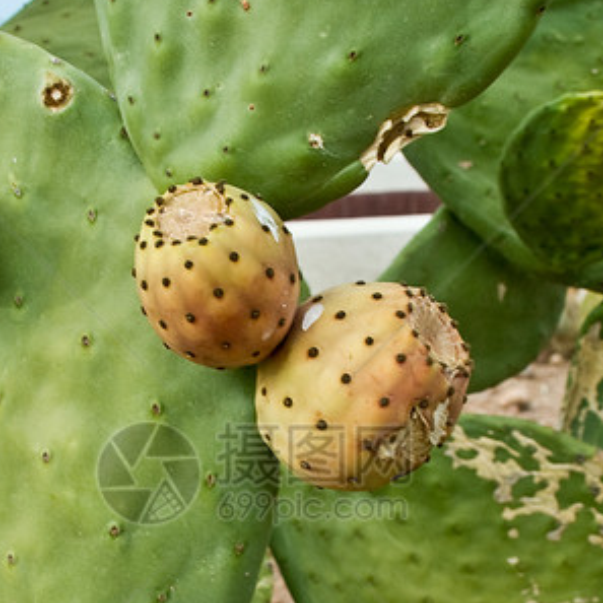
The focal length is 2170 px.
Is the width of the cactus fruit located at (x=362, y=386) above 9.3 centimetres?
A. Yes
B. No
B.
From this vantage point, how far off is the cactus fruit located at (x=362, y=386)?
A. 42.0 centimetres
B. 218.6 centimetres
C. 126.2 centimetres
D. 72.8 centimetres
D.
